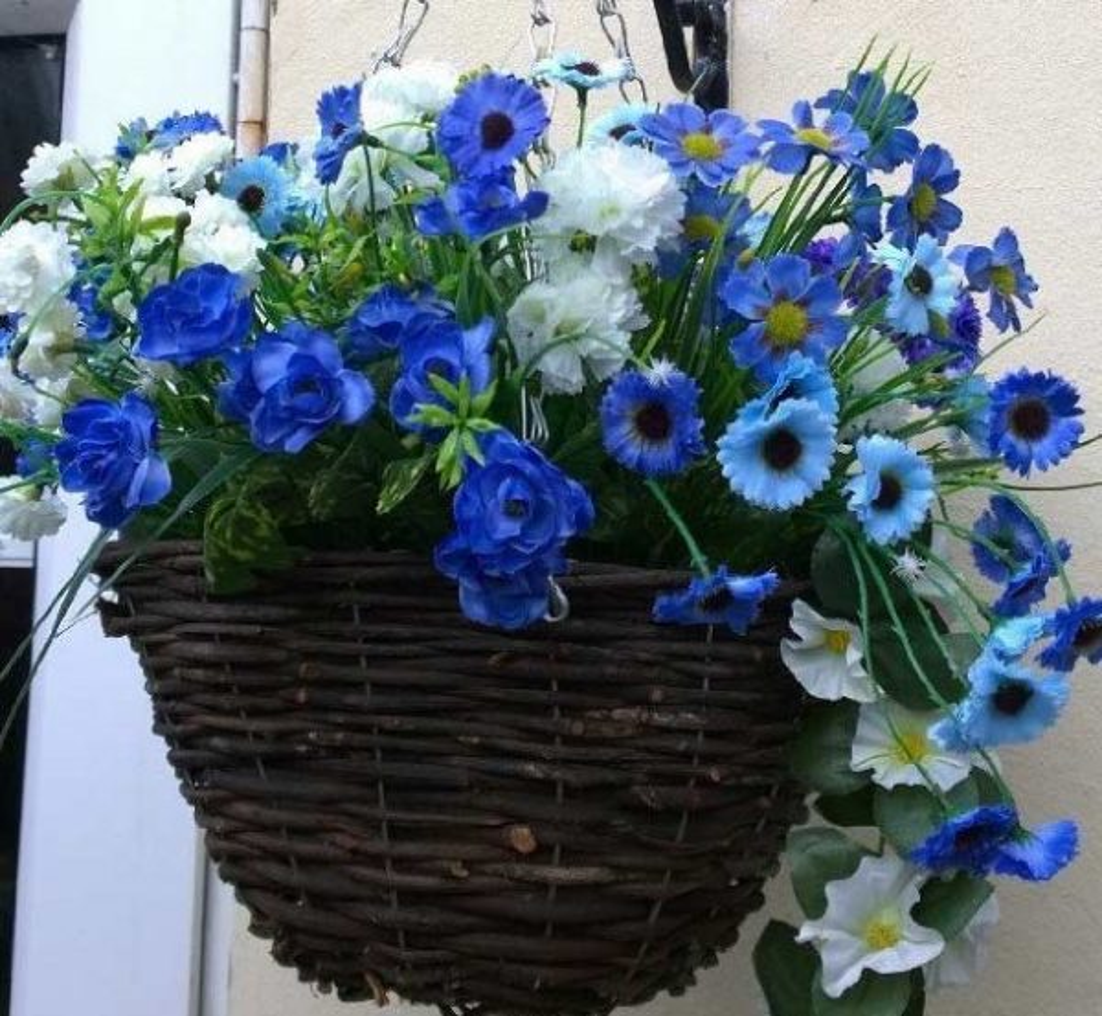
**Question:** Compute the norm of the vector from the green leaf at (820,864) to the white flower at (610,203). I need it in millimeters.
**Answer:** roughly 362 millimeters

**Question:** How far from the camera would you say the white flower at (610,203) is, in millimeters?
**Answer:** roughly 1151 millimeters

**Question:** Kindly provide the distance between the blue daisy at (719,601) and the blue rose at (292,390). I need it in millimeters.
**Answer:** roughly 222 millimeters

**Question:** Between pixel (1007,632) and the wicker basket at (469,774), what's the distance, in millimeters?
**Answer:** roughly 267 millimeters

**Question:** the depth at the blue daisy at (719,601), in millimeters?
**Answer:** roughly 1118 millimeters

**Question:** Checking: how far is the blue rose at (292,390) from my camera right now, in millimeters?
**Answer:** roughly 1106 millimeters

**Question:** How far into the scene is the wicker basket at (469,774), counting from the camera, in millimeters?
**Answer:** roughly 1157 millimeters

**Question:** how far away is pixel (524,765) from the camera in this shot
I need it in millimeters.
**Answer:** roughly 1152 millimeters

